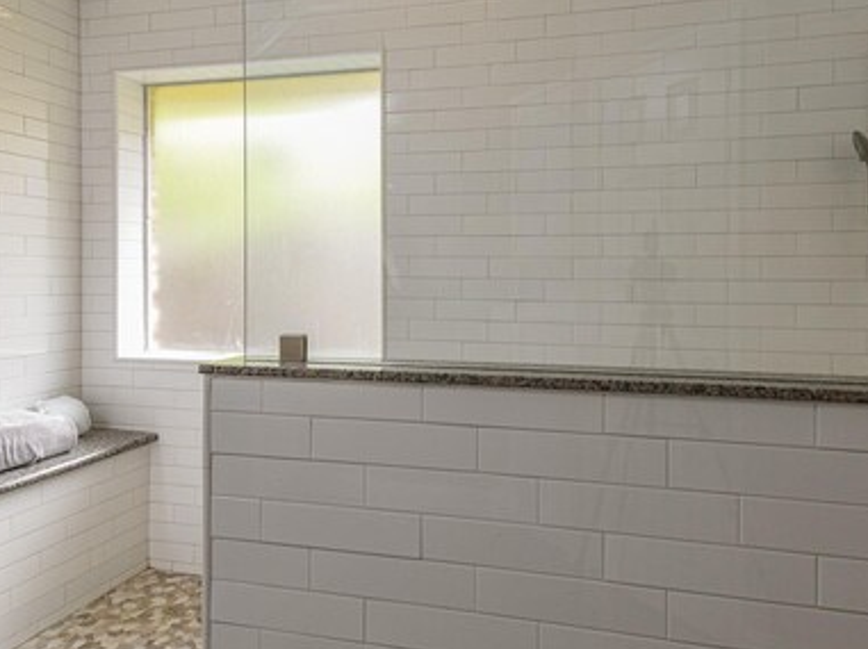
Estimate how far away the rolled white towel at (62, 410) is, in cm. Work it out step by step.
Edge pixels: (36, 401), (90, 431)
Real size ≈ 24.0 cm
Apparent size = √((90 − 36)² + (431 − 401)²) = 62 px
Focal length ≈ 680 px
Depth = focal length × real size ÷ apparent size = 680 × 24.0 ÷ 62 = 263.2 cm
